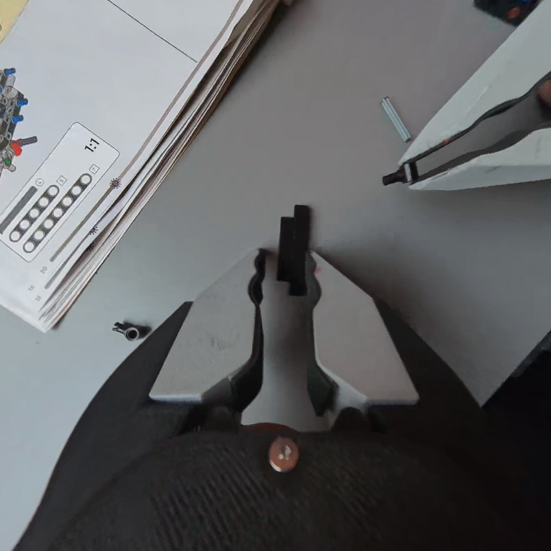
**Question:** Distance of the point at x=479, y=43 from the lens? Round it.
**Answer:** 17 cm

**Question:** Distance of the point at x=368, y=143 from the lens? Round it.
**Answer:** 16 cm

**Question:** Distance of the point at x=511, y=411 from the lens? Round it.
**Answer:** 19 cm

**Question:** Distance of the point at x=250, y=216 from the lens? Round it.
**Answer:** 16 cm

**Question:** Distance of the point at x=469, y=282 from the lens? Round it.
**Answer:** 16 cm

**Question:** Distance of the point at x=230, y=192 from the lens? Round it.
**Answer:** 16 cm

